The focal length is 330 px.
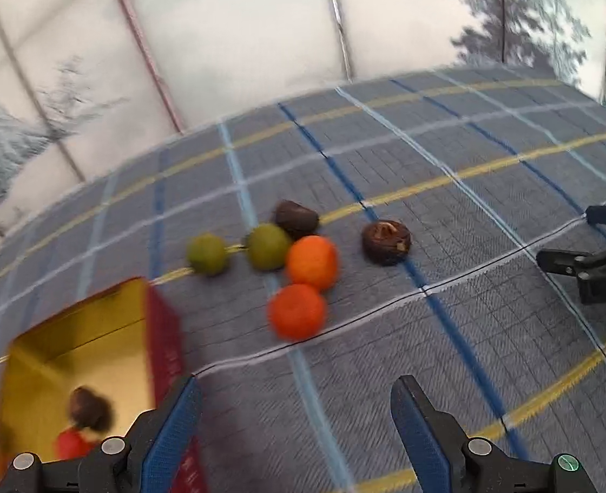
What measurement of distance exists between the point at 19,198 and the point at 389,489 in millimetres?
1424

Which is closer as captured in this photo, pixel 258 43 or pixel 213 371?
pixel 213 371

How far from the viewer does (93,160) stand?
933mm

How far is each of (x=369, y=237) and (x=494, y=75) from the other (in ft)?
1.850

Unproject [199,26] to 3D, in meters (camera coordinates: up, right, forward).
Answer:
(0.557, -0.246, 0.670)

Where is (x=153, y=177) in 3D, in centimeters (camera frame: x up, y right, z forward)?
(10.6, -21.7, 44.8)

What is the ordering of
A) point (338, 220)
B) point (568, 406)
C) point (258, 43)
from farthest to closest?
1. point (258, 43)
2. point (338, 220)
3. point (568, 406)

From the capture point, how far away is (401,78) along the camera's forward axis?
542mm

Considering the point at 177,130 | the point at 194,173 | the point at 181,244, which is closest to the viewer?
the point at 181,244

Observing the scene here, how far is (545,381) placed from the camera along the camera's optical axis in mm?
159

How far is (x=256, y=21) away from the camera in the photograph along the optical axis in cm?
70.1

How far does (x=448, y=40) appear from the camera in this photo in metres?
0.758

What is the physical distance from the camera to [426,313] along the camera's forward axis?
0.706 feet

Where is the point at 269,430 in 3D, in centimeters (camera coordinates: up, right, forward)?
(-11.1, -2.0, 17.9)

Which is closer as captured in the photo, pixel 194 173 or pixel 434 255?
pixel 434 255

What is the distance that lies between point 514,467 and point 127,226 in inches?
16.70

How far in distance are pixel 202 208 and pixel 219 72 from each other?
594 millimetres

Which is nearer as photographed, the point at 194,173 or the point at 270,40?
the point at 194,173

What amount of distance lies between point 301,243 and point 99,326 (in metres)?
0.190

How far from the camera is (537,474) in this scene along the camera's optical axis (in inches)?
2.11

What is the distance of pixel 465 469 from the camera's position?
59 millimetres

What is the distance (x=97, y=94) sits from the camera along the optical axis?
759 mm

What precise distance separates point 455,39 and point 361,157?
0.740 meters
